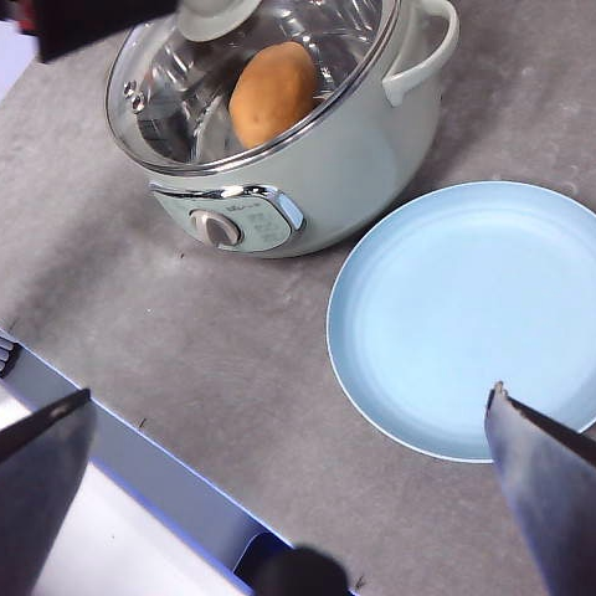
### If the potato at pixel (x=273, y=92) and the lid at pixel (x=171, y=83) swapped places, which one would move leftward in the picture, the potato at pixel (x=273, y=92) or the lid at pixel (x=171, y=83)?
1. the potato
2. the lid
1

### To decrease the gap between the potato at pixel (x=273, y=92) and the lid at pixel (x=171, y=83) by moving only the potato at pixel (x=273, y=92), do I sweep it left or right in the image?
1. left
2. right
1

